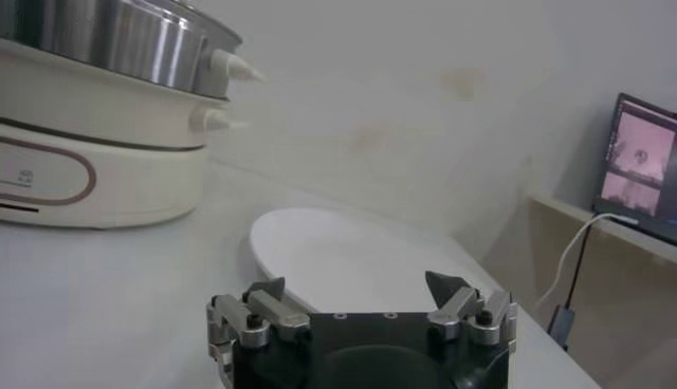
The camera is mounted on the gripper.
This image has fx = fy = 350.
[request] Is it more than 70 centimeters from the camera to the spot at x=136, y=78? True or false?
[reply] false
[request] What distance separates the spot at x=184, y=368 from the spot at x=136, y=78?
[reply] about 23 centimeters
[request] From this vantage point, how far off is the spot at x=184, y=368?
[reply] about 22 centimeters
